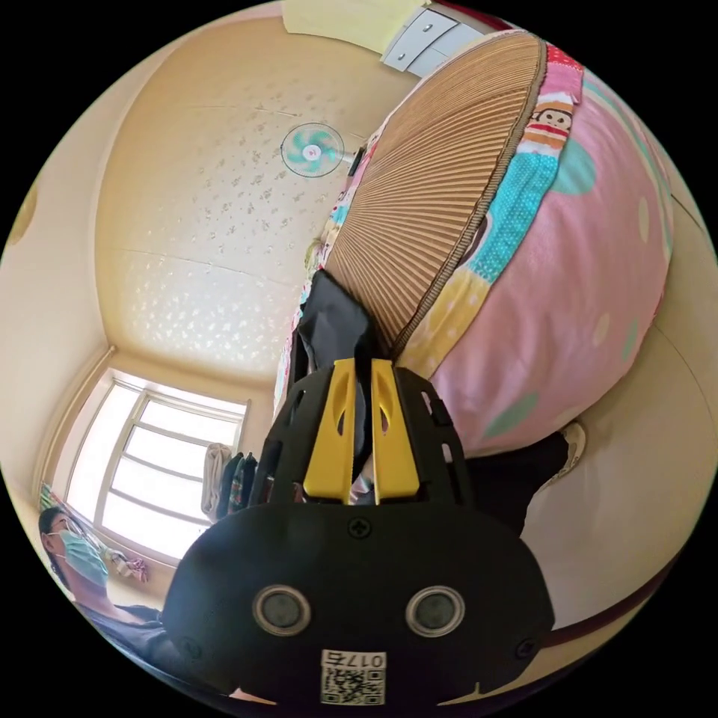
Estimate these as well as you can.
Q1. How far is the spot at pixel (x=321, y=203) to the spot at pixel (x=277, y=312)? Report lengths in meters. Format: JSON
A1. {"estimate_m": 1.05}

Q2. Which lies at a shorter distance from the camera: the spot at pixel (x=321, y=203) or the spot at pixel (x=277, y=312)? Format: JSON
A2. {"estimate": "spot at pixel (x=321, y=203)"}

Q3. Which of these two is further from the camera: the spot at pixel (x=259, y=330), the spot at pixel (x=367, y=295)? Format: JSON
A3. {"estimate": "spot at pixel (x=259, y=330)"}

Q4. need distance the spot at pixel (x=372, y=279) to the spot at pixel (x=449, y=204)
Report lengths in meters. Format: JSON
A4. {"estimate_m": 0.18}

Q5. How far does the camera sit from the spot at pixel (x=449, y=204)? Report lengths in meters. Format: JSON
A5. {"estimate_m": 0.17}

Q6. I'd like the distance from the camera to the spot at pixel (x=372, y=279). Report lengths in meters. Format: JSON
A6. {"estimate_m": 0.33}

